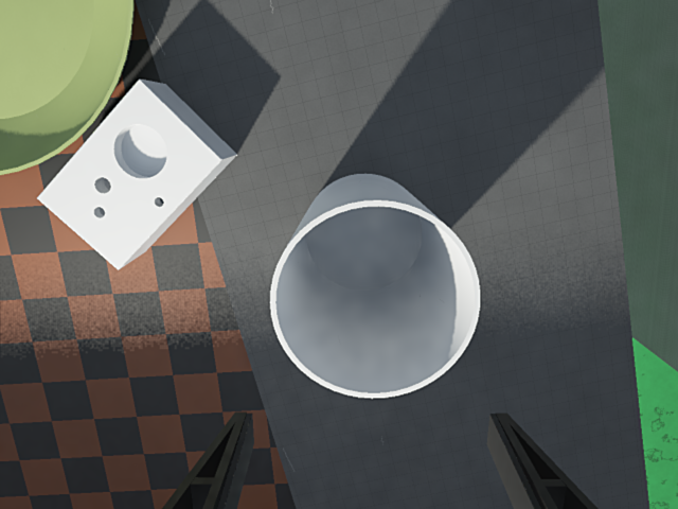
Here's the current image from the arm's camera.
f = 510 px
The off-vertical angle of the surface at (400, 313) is 1°.
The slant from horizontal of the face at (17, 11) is 0°.
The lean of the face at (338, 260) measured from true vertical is 90°.
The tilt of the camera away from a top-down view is 15°.
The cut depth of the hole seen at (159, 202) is 0.010 m.
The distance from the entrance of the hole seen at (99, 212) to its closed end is 0.008 m.
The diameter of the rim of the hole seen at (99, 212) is 0.007 m.
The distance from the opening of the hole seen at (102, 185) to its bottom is 0.013 m.
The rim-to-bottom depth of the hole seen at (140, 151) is 0.011 m.
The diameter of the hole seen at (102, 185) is 0.010 m.
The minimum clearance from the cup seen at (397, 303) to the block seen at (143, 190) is 0.060 m.
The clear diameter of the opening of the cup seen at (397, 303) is 0.089 m.
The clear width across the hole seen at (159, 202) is 0.006 m.
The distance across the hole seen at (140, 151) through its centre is 0.032 m.
